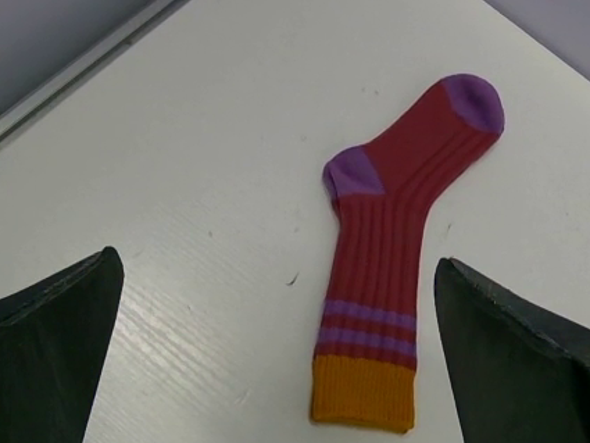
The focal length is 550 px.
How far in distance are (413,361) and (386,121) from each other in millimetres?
211

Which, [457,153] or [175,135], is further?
[457,153]

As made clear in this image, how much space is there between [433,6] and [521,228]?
0.247m

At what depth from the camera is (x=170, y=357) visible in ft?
1.202

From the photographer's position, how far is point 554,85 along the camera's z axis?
21.87 inches

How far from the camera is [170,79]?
0.446 metres

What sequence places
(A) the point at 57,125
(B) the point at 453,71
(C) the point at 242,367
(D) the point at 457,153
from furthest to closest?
(B) the point at 453,71 > (D) the point at 457,153 > (A) the point at 57,125 > (C) the point at 242,367

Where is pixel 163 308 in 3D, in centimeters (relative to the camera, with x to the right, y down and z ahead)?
(-9.1, 6.0, 37.7)

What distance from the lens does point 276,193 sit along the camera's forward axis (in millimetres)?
432

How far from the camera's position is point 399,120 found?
19.04 inches

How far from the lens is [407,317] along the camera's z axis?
0.407 metres

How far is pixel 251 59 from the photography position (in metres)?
0.474

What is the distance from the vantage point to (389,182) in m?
0.447

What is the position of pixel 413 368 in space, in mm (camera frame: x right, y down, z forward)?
(85, 105, 391)

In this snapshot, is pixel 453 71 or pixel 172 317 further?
pixel 453 71

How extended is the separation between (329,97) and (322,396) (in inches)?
9.93

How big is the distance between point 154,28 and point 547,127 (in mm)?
386

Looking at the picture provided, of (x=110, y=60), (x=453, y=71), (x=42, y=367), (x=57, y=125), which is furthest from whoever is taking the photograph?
(x=453, y=71)

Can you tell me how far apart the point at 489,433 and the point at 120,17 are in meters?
0.488

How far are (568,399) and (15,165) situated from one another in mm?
398

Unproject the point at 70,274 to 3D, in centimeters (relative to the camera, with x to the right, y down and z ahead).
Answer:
(-5.1, 1.2, 12.4)

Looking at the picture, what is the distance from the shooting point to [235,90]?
457 mm

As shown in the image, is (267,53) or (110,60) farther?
(267,53)
